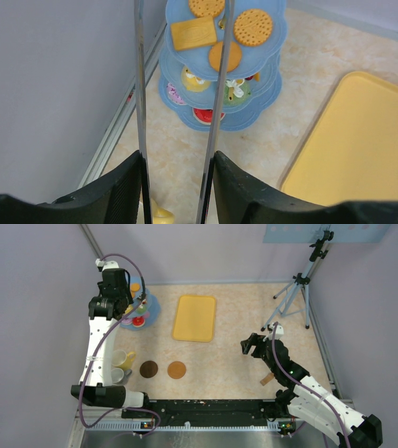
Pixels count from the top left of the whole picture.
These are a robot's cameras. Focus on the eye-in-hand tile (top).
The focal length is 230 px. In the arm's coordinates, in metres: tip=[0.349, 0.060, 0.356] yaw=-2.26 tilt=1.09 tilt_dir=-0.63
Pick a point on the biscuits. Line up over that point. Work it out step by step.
Biscuits: at (252, 27)
Going straight down, the gripper lands at: (198, 170)
Offset right in the picture ≈ 0.079 m
Offset up in the picture ≈ 0.168 m
Picture right, in the arm's axes = (cos(yaw), sin(yaw)) = (cos(-2.26), sin(-2.26)) = (-0.636, -0.772)
Picture up, in the arm's axes = (-sin(yaw), cos(yaw)) = (0.772, -0.636)
Move = offset right × picture right + offset up × picture up = 0.079 × (-0.636, -0.772) + 0.168 × (0.772, -0.636) = (0.079, -0.168) m
Target = tip + move = (0.349, 0.060) + (0.079, -0.168) = (0.428, -0.108) m
Length of the move = √(0.079² + (-0.168)²) = 0.186 m
Lined up already (within 0.02 m)? 0.186 ≥ 0.02, so no
